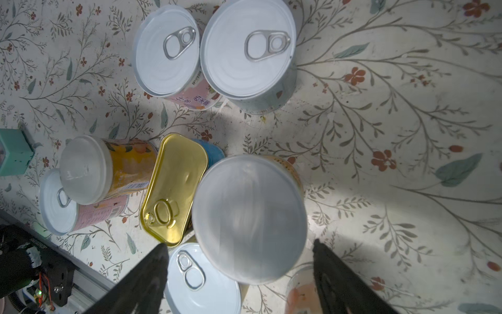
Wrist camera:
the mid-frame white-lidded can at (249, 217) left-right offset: 0.6 cm right
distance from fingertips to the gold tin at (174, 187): 10.1 cm
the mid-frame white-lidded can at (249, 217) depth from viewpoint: 10.5 cm
